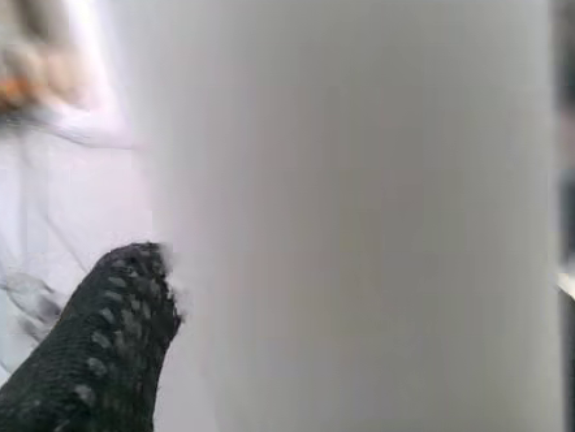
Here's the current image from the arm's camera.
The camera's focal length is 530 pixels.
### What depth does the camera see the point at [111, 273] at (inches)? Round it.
Around 3 inches.

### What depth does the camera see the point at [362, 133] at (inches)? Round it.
Around 3 inches.

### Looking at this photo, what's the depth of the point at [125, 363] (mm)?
Around 64 millimeters.

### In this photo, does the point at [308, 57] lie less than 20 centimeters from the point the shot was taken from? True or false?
True.

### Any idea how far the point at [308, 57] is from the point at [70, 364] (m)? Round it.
Around 0.05 meters.

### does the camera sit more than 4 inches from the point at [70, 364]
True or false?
False.

